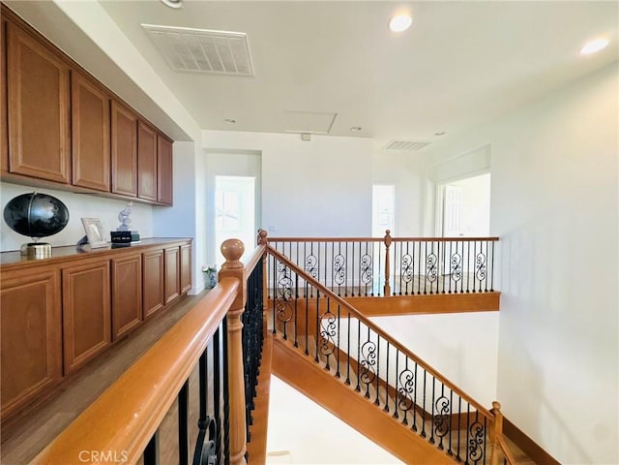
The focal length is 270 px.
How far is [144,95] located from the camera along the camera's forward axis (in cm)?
267

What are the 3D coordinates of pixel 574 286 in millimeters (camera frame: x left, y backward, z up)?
(-2939, -2936, -594)

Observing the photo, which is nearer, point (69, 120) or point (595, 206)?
point (69, 120)

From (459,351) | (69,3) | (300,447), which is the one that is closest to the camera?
(69,3)

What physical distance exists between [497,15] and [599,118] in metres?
1.76

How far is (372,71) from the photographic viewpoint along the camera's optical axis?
8.83 feet

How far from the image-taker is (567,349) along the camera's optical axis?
3.02 meters

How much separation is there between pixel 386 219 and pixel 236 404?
543 cm

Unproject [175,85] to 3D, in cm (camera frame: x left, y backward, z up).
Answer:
(152, -301, 166)

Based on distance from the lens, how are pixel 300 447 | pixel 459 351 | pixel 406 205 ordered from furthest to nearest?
pixel 406 205 > pixel 459 351 > pixel 300 447

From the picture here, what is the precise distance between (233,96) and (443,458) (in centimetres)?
466

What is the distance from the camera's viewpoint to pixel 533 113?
3.39 metres

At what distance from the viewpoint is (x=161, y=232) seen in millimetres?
4082

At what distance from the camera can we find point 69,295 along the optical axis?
6.31ft

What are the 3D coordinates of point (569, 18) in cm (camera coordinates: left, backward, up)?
(-200, -204, 164)

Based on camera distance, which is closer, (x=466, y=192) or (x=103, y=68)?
(x=103, y=68)

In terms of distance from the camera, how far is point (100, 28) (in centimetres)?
196

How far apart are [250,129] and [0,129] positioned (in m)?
3.06

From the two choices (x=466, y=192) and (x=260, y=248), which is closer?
(x=260, y=248)

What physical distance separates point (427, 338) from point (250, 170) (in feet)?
13.1

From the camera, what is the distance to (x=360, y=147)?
4730 mm

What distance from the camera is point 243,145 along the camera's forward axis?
4.48 meters

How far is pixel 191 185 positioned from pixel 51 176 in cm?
218
